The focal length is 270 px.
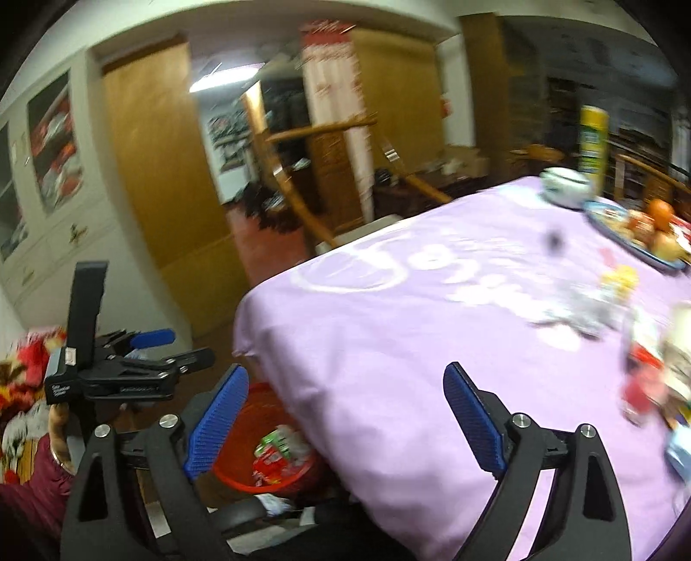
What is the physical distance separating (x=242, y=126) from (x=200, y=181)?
3.926m

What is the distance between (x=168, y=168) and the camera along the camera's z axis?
3.622ft

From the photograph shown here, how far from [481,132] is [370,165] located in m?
1.175

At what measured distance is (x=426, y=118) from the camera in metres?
1.953

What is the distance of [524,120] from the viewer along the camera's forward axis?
177.7 centimetres

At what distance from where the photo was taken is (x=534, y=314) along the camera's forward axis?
23.8 cm

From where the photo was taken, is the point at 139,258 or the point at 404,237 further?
the point at 139,258

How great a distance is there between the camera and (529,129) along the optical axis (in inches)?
75.34

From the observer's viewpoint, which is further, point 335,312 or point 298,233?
point 298,233

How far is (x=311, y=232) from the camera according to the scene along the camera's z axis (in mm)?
803

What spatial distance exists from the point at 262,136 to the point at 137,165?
86.2cm

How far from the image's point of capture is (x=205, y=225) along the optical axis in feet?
4.555

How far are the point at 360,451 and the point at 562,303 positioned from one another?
0.277 metres

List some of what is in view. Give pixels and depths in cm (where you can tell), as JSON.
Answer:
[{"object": "lilac-clothed table", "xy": [410, 328], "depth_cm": 25.1}, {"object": "fruit plate", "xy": [639, 233]}, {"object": "basket", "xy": [242, 475], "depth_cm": 39.2}, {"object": "white bowl", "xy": [566, 188]}, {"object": "yellow can", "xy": [594, 138]}]

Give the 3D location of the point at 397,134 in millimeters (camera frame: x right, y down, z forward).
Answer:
(405, -1298, 1872)

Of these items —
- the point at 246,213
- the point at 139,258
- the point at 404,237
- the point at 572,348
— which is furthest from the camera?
the point at 246,213

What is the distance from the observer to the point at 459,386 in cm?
9.4

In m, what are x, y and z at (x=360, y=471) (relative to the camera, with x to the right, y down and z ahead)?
(0.009, 0.121, 0.154)
